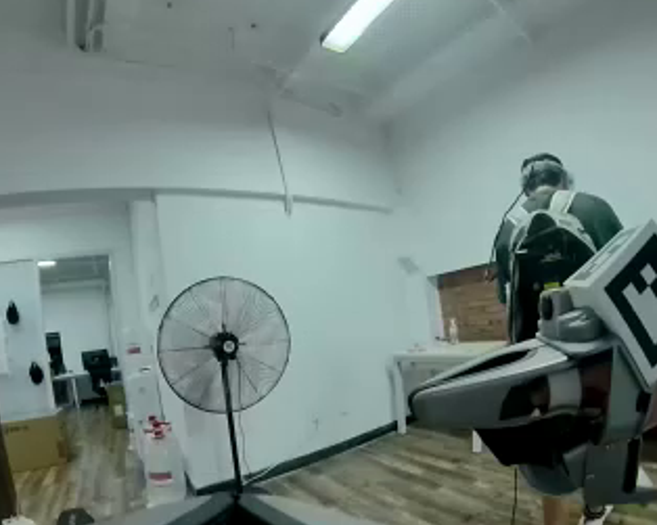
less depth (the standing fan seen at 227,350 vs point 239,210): The standing fan seen at 227,350
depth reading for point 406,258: 11 ft
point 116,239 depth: 11 ft
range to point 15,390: 7 ft
